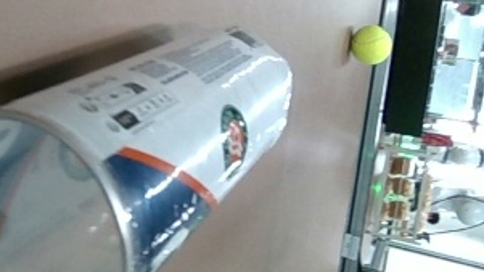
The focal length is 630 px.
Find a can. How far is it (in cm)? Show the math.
Pixel: (180, 119)
Edges: (25, 97), (184, 240)
Apparent size = √((184 − 25)² + (240 − 97)²) = 214 px
Physical size ≈ 7.1 cm
Distance = focal length × physical size / apparent size = 630 × 7.1 / 214 = 20.9 cm
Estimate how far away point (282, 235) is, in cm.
76.6
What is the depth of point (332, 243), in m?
1.29
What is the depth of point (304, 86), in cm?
75.8
